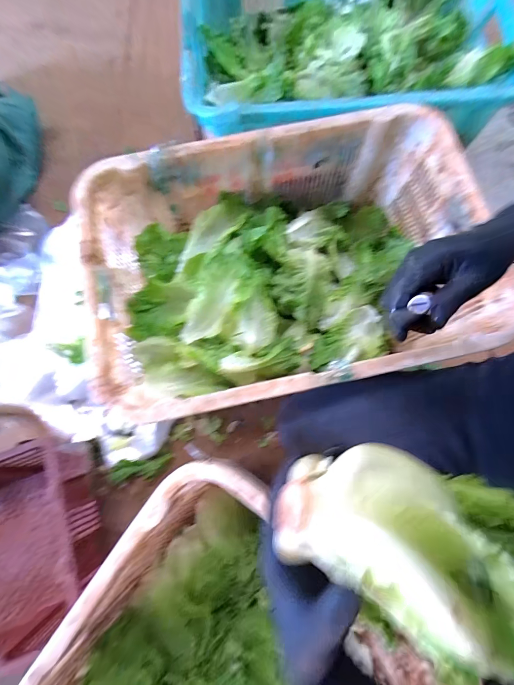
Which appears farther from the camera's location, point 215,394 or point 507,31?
point 507,31

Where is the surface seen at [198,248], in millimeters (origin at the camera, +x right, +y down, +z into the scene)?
(-126, -201, 643)

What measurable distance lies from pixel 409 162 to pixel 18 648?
1.19m

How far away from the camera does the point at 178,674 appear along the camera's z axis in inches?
19.88

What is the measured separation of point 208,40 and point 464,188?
0.71m

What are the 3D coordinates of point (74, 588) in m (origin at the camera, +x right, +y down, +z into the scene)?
(-0.304, 0.413, 0.469)

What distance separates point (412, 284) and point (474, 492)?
0.16 metres

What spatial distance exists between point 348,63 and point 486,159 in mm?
711

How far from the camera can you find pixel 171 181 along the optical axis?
0.60m

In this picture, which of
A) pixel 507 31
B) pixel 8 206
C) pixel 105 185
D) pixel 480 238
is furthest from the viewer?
pixel 8 206

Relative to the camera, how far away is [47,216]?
1038 mm

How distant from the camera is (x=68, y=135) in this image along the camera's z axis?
1.16 meters

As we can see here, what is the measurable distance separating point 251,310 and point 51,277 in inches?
28.66

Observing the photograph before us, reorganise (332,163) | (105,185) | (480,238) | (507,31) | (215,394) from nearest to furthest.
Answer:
(480,238), (215,394), (105,185), (332,163), (507,31)

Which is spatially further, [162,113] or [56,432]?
[162,113]

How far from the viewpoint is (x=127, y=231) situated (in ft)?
2.25

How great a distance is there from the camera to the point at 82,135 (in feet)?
3.87

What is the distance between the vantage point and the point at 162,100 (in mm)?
1231

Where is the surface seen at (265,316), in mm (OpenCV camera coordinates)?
(20, -52, 612)

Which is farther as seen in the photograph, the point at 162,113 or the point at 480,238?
the point at 162,113

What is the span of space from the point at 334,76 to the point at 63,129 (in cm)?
102.8

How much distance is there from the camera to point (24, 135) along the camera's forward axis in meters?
1.07

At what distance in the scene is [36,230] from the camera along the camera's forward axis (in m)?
1.04
